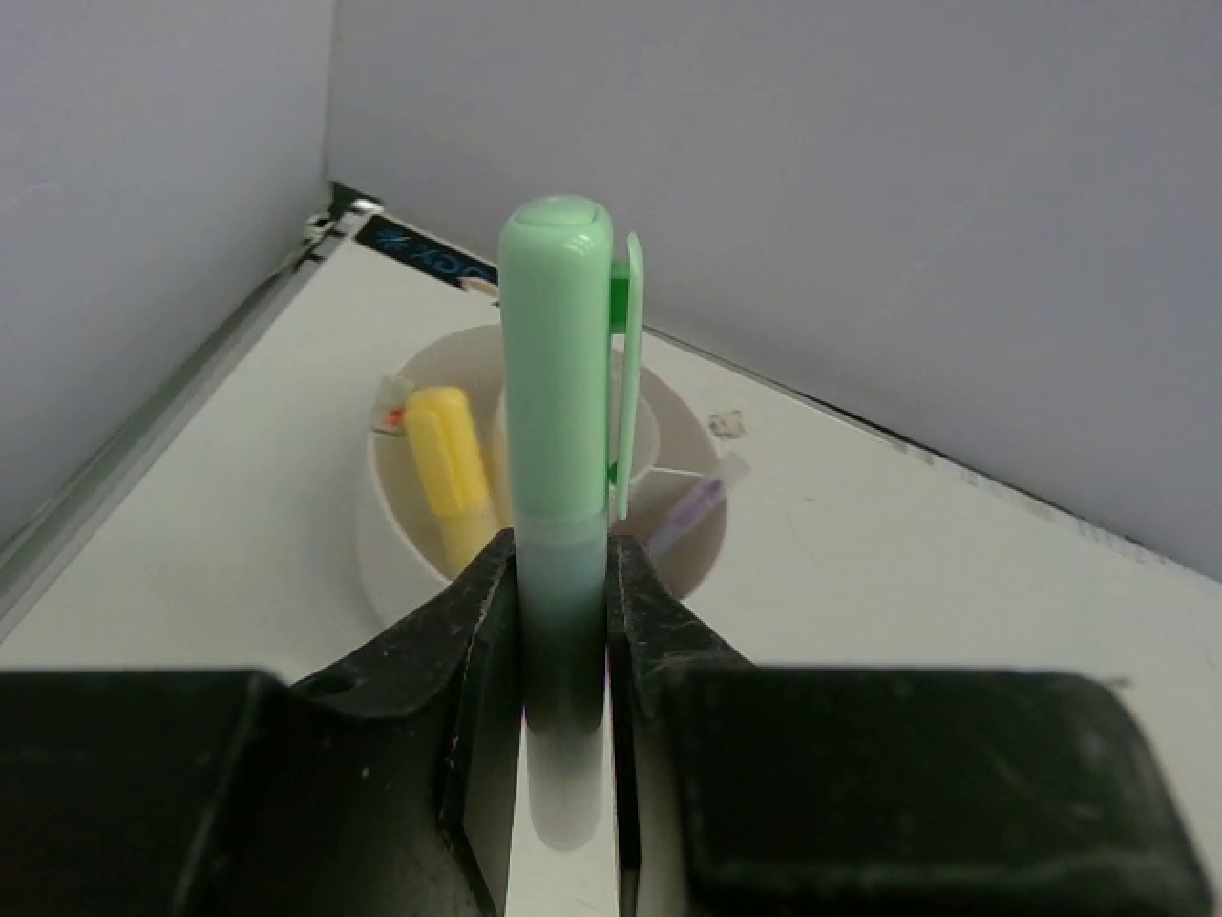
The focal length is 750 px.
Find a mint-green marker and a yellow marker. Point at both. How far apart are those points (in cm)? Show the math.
Mint-green marker: pixel (569, 297), depth: about 9.2 cm
Yellow marker: pixel (440, 425), depth: about 25.9 cm
Offset across the image: about 5.1 cm
Depth offset = 25.9 - 9.2 = 16.7 cm
Distance = sqrt(offset across the image^2 + depth offset^2) = sqrt(5.1^2 + 16.7^2) = 17.5 cm
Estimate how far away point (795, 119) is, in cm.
41.6
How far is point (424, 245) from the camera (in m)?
0.485
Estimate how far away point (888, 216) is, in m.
0.447
